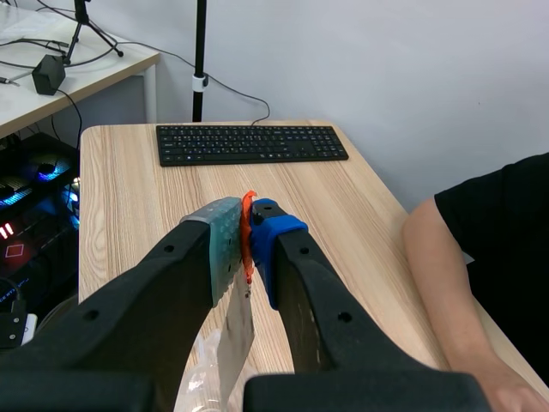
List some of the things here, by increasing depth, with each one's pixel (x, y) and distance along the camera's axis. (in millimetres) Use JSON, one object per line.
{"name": "black keyboard", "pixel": [192, 145], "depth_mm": 677}
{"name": "black cube", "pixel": [49, 74], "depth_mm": 696}

